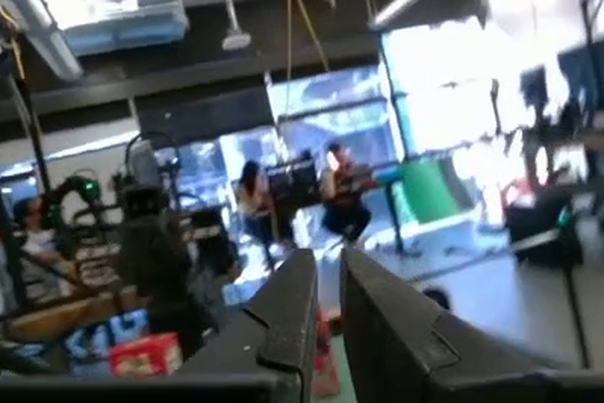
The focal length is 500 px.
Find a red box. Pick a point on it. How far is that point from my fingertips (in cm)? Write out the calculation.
Where the fingertips would meet: pixel (336, 275), depth ≈ 10.9 cm
Red box: pixel (146, 358), depth ≈ 58.9 cm
Forward = object depth − fingertip depth = 58.9 − 10.9 = 48.0 cm
Right of the fingertips ≈ -18.0 cm
Down from the fingertips ≈ 18.1 cm
Straight-line distance = √(forward² + right² + down²) = √(48.0² + (-18.0)² + 18.1²) = 54.4 cm
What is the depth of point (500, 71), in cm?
457.0
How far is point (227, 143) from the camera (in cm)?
453.3
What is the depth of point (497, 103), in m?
4.467
